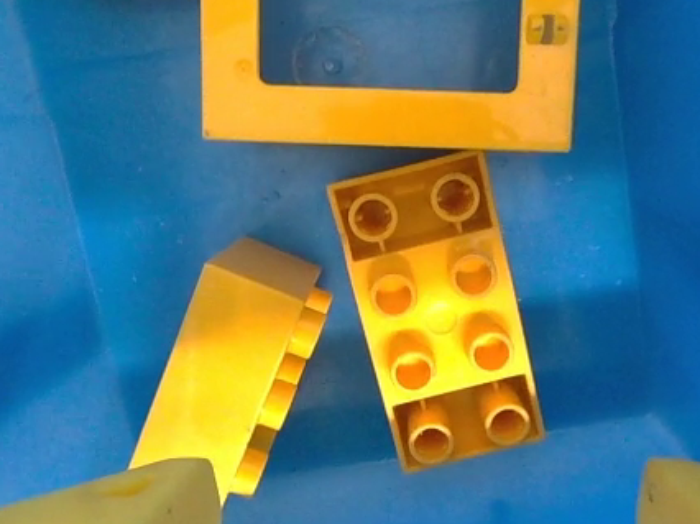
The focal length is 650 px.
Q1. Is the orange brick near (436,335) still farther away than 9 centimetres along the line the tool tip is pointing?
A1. no

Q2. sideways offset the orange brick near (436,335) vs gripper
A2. right 0.2 centimetres

